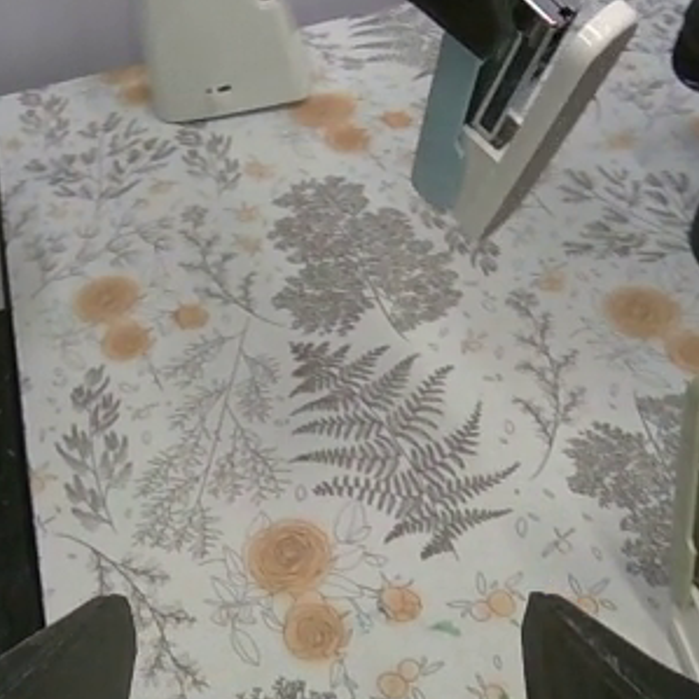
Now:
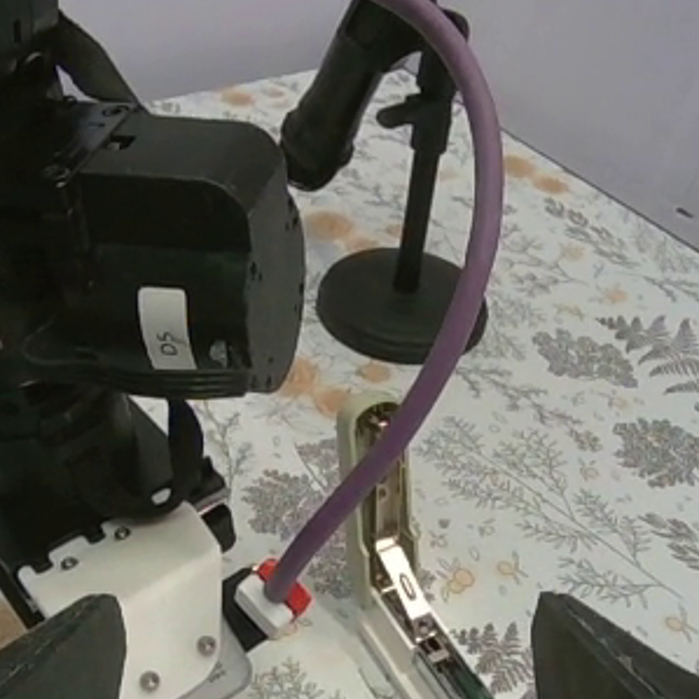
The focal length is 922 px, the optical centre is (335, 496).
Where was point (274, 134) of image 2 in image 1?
[677, 17]
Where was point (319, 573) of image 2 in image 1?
[635, 552]
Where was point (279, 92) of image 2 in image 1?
out of view
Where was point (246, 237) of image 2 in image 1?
moved
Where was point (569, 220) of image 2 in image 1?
out of view
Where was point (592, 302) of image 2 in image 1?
out of view
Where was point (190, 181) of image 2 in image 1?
moved
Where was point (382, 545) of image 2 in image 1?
out of view
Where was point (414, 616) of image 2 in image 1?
out of view
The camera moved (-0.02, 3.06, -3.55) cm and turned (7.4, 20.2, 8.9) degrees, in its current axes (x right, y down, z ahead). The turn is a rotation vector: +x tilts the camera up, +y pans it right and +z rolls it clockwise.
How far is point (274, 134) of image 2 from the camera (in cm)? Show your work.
Same point in image 1: (677, 17)
Lens distortion: too large to triangulate
Depth ~ 78.3 cm
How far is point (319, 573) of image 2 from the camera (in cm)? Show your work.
Same point in image 1: (635, 552)
Lens distortion: small
Without the rotation = (635, 552) rotated by (-7.4, -20.2, -8.9) degrees = (316, 647)
Shift in y = 647 - 573 = 74 px
Pixels from centre = 647 - 496 = 151 px
Depth = (focal length * move down - pixels from centre * move ahead) / shift = (922 * 3.06 - 151 * (-3.55)) / 74 = (2821.32 - (-536.05)) / 74 = 3357.37 / 74 = 45.4 cm
